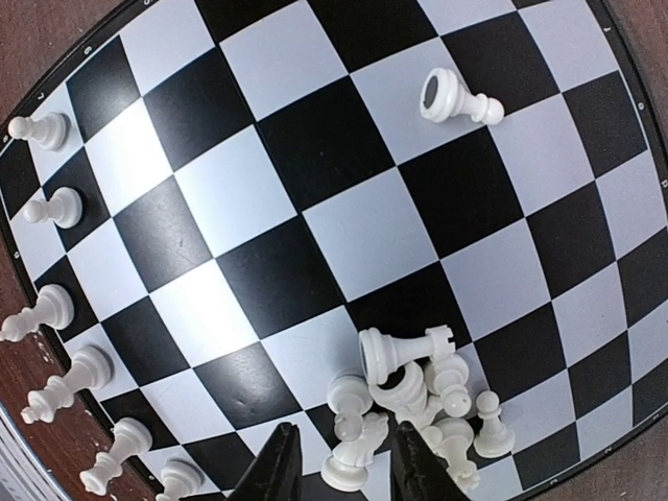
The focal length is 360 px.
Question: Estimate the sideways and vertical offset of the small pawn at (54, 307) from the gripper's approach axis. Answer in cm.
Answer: In the end effector's frame, pointing the fingers straight at the small pawn at (54, 307) calls for a shift of 11.7 centimeters to the left and 2.1 centimeters up.

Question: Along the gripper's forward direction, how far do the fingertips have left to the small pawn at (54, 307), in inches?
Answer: The small pawn at (54, 307): 1.1 inches.

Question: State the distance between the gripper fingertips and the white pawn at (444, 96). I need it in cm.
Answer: 9.8 centimeters away.

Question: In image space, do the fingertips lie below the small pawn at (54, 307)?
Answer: Yes.

